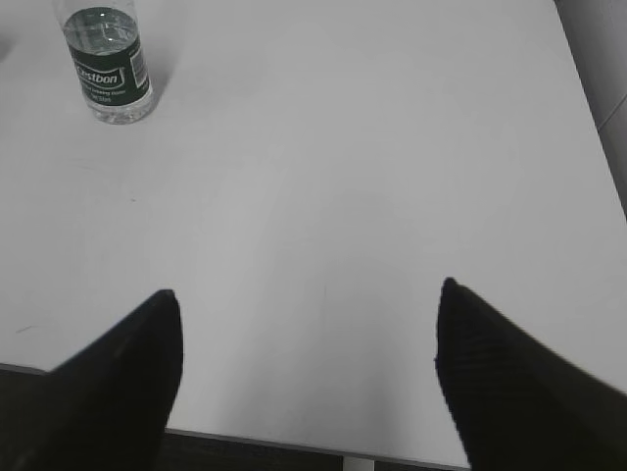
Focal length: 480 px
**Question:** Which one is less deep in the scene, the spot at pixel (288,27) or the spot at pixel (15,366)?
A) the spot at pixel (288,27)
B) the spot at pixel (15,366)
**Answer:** B)

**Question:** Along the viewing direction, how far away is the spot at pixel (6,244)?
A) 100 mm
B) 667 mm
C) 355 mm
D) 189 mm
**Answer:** C)

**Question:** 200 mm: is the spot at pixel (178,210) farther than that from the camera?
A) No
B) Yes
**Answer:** B)

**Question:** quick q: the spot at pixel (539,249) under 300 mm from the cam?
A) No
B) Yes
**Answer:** A)

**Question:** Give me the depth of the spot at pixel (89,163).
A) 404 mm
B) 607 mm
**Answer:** A)

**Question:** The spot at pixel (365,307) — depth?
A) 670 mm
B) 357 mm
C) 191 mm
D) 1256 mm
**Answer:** B)

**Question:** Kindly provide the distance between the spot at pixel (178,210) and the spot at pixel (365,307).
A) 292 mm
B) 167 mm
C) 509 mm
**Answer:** B)

